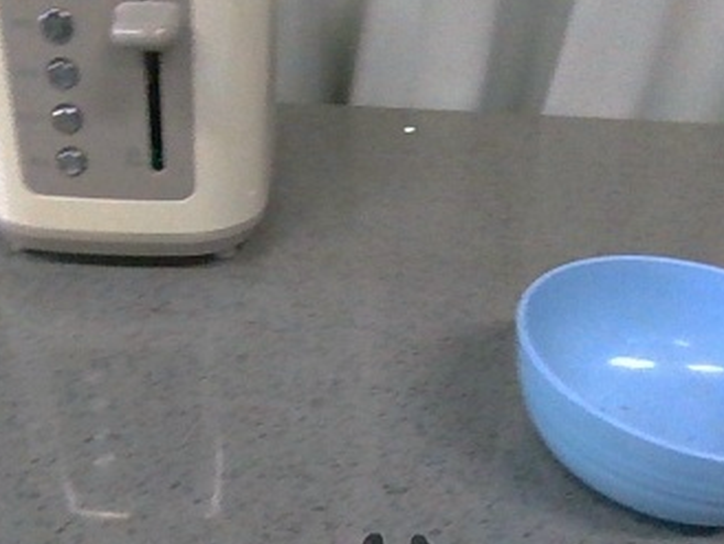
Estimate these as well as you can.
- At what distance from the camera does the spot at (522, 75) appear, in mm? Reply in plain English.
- From the viewpoint of this photo, the spot at (522, 75) is 732 millimeters away.
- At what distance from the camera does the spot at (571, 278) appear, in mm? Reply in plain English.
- From the viewpoint of this photo, the spot at (571, 278) is 370 millimeters away.
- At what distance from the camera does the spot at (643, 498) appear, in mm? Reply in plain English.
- From the viewpoint of this photo, the spot at (643, 498) is 293 millimeters away.
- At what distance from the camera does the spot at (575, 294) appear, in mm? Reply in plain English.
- From the viewpoint of this photo, the spot at (575, 294) is 373 millimeters away.
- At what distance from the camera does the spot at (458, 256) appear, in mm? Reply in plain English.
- From the viewpoint of this photo, the spot at (458, 256) is 500 millimeters away.
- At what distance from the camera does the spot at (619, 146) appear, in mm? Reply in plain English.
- From the viewpoint of this photo, the spot at (619, 146) is 687 millimeters away.
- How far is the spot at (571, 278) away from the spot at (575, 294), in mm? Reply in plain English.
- Straight-line distance, the spot at (571, 278) to the spot at (575, 294): 8 millimeters.
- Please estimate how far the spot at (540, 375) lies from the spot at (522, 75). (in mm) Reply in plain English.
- A straight line from the spot at (540, 375) to the spot at (522, 75) would be 471 millimeters long.
